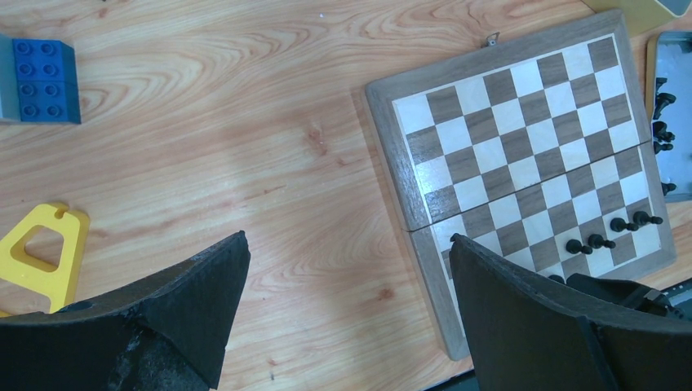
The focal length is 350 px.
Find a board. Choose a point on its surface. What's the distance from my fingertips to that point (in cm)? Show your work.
Where the fingertips would meet: pixel (349, 240), depth ~ 14.9 cm
Board: pixel (512, 128), depth ~ 34.8 cm
Forward = object depth - fingertip depth = 34.8 - 14.9 = 19.9 cm
Right of the fingertips ~ 16.0 cm
Down from the fingertips ~ -8.7 cm
Straight-line distance = sqrt(forward**2 + right**2 + down**2) = sqrt(19.9**2 + 16.0**2 + (-8.7)**2) = 27.0 cm
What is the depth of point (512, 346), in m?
0.093
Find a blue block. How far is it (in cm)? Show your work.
Pixel: (49, 98)
Opposite edges: (48, 122), (49, 81)
Size in the image = sqrt((49 - 48)**2 + (122 - 81)**2) = 41 px
Physical size ~ 3.2 cm
Depth = focal length * physical size / size in the image = 350 * 3.2 / 41 = 27.3 cm
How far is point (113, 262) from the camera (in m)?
0.314
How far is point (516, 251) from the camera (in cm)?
35.7
